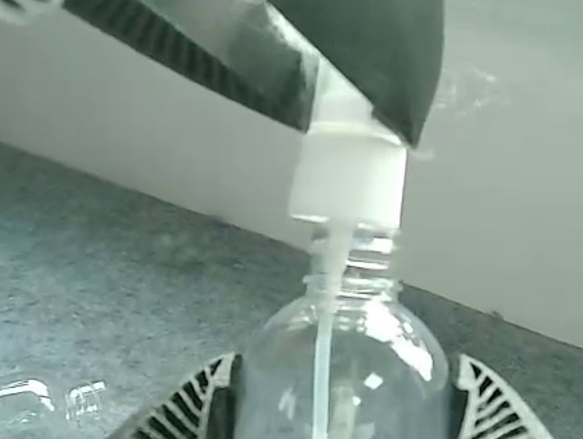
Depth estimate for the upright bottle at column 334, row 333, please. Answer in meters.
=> Roughly 0.117m
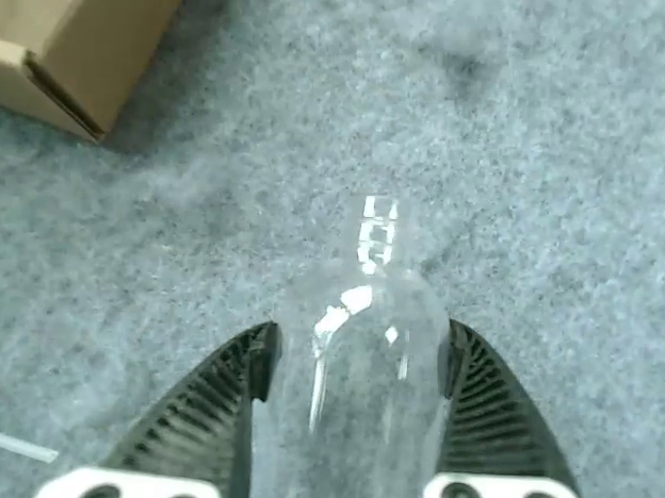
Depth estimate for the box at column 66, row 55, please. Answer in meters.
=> Roughly 0.123m
